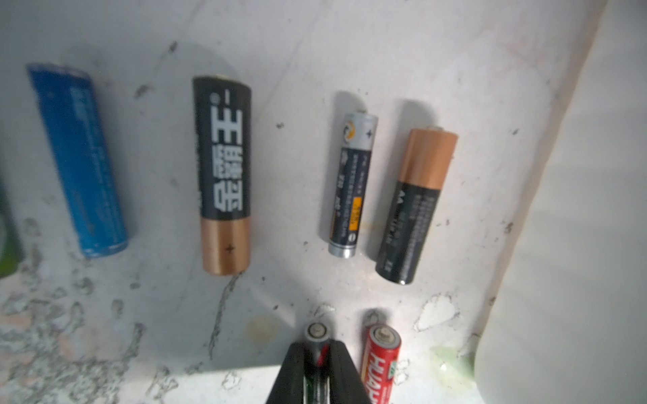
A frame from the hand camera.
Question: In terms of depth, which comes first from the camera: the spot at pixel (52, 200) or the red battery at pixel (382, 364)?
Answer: Closer: the spot at pixel (52, 200)

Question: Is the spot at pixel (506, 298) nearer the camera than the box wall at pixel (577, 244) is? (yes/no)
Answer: no

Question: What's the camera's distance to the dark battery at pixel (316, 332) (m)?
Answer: I'd say 0.088 m.

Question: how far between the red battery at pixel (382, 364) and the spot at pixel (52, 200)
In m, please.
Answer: Estimated: 0.120 m.

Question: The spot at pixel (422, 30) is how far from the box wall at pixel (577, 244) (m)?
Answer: It's about 0.081 m.

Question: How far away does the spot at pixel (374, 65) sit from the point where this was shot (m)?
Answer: Around 0.068 m.

